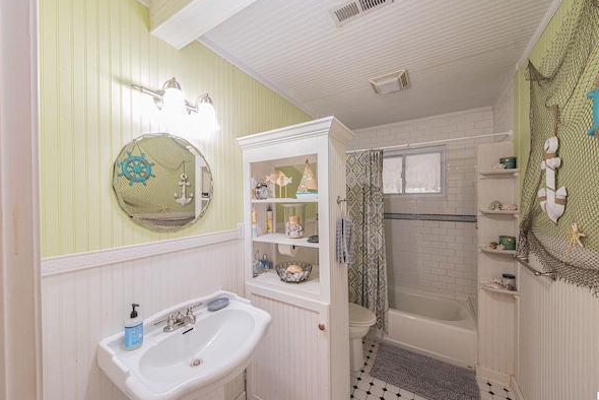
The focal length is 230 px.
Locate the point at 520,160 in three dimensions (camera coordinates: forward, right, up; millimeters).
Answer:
(1708, 1647, 297)

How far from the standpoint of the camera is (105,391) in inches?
40.3

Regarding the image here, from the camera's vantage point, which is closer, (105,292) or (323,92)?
(105,292)

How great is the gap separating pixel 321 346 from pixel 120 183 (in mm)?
1403

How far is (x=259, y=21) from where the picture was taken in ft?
4.23

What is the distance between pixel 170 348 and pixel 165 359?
0.15ft

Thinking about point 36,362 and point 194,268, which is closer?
point 36,362

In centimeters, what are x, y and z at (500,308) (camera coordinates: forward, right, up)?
(186, 160, -86)

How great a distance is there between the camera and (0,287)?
272 mm

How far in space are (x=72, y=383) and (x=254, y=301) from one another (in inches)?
36.8

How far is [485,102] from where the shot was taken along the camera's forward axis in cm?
234

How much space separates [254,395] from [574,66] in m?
2.61

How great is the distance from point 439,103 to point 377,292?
208 centimetres

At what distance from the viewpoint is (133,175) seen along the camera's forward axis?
1.08 meters

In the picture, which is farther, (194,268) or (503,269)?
(503,269)

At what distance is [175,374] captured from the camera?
1.07 meters

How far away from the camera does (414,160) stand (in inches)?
113

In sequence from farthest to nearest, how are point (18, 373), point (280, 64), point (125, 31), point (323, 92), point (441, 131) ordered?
point (441, 131) → point (323, 92) → point (280, 64) → point (125, 31) → point (18, 373)

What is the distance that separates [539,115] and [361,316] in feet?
6.22

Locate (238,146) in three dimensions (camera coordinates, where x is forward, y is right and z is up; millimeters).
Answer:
(1639, -454, 397)

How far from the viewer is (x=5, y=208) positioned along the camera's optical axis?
27 centimetres

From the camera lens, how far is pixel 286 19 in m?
1.27

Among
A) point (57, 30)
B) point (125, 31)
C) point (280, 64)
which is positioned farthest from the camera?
point (280, 64)
